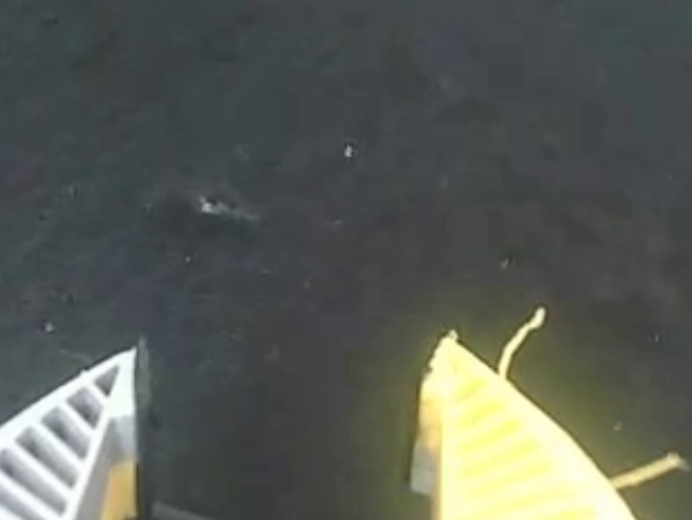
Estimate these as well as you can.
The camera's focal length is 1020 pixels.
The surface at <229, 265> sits 22 centimeters from the camera.
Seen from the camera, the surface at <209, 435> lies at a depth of 20 centimeters.
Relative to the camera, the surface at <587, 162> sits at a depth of 27 centimeters.
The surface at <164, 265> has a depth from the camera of 22 centimeters.
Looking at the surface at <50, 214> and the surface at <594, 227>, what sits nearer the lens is the surface at <50, 214>.
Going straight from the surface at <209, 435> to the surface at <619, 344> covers 10 centimeters.
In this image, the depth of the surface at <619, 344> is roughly 24 centimeters.
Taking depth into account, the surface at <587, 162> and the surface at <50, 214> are 14 centimeters apart.
